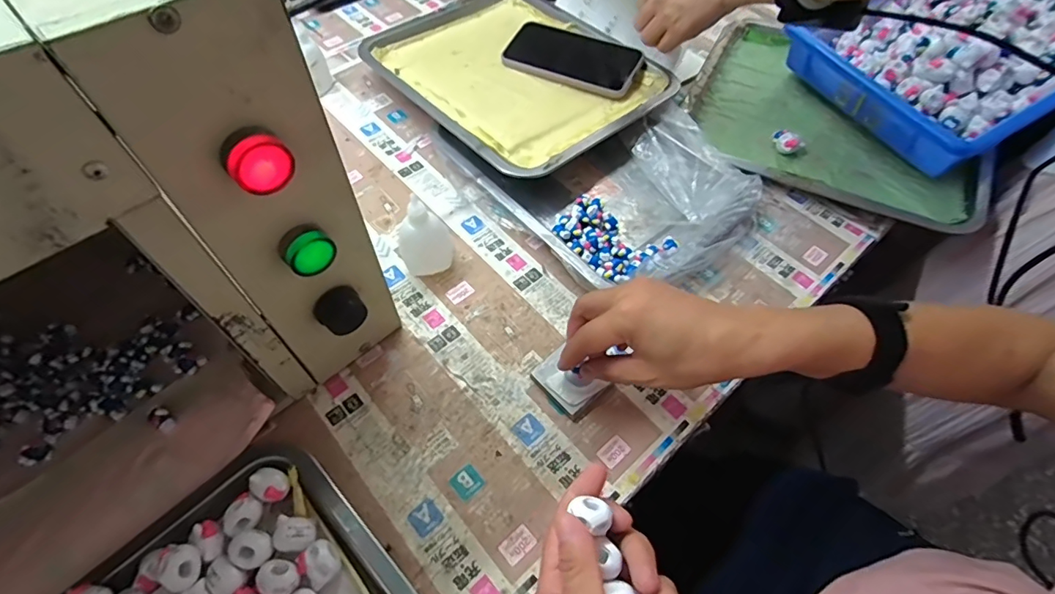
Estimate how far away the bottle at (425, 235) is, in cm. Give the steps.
Opposite edges: (411, 195), (441, 272)
True size ~ 7.3 cm
Size in pixels = sqrt((441 - 411)**2 + (272 - 195)**2) = 83 px
Focal length ~ 500 px
Depth = focal length * true size / size in pixels = 500 * 7.3 / 83 = 44.0 cm
